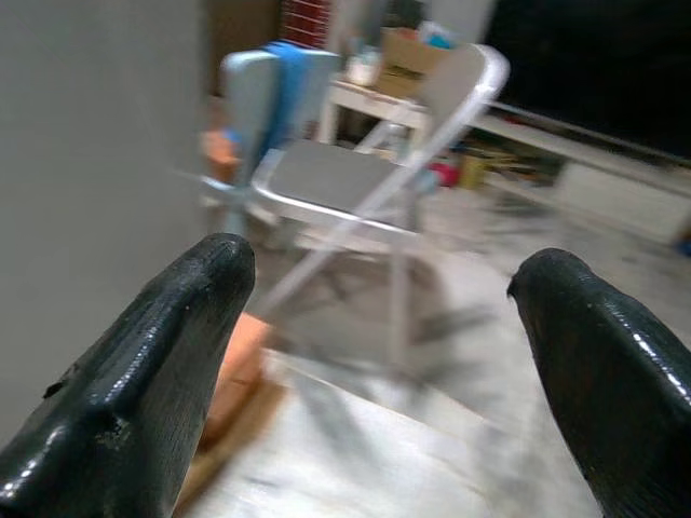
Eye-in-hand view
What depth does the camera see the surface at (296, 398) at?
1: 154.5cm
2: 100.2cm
2: 100.2cm

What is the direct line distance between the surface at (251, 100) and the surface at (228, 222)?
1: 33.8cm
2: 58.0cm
1: 33.8cm

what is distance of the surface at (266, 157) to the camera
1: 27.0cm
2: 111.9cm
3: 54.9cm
2: 111.9cm

